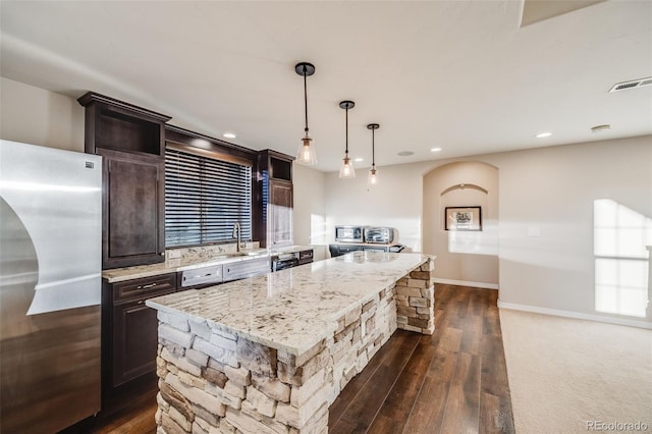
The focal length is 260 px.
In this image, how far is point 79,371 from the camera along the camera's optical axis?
179cm

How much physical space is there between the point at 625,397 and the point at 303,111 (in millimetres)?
3580

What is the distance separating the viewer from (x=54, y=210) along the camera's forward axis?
167 cm

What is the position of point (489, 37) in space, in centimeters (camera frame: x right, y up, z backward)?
(97, 106, -156)

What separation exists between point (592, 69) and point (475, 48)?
1.02m

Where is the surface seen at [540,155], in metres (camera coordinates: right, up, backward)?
(3.22, 0.92, -3.97)

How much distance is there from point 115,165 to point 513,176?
202 inches

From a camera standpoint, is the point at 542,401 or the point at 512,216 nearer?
the point at 542,401

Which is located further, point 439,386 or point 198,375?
point 439,386

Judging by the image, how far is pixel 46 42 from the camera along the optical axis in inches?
63.0

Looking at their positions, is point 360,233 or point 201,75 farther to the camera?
point 360,233

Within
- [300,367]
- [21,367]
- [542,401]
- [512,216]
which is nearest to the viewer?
[300,367]

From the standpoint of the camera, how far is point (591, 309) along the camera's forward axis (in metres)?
3.64

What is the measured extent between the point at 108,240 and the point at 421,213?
15.1 feet

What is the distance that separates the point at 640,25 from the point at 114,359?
13.3ft

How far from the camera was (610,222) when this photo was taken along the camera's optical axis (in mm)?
3551

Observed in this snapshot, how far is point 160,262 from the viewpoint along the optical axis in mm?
2635

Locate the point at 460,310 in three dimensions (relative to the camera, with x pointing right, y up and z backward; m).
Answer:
(2.03, -1.40, -3.98)

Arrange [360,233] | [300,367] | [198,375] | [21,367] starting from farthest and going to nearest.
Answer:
[360,233]
[21,367]
[198,375]
[300,367]

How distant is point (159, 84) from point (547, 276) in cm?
529

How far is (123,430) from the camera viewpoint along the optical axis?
5.87 ft

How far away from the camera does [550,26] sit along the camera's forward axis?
1.49m

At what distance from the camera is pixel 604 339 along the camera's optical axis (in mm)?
3043
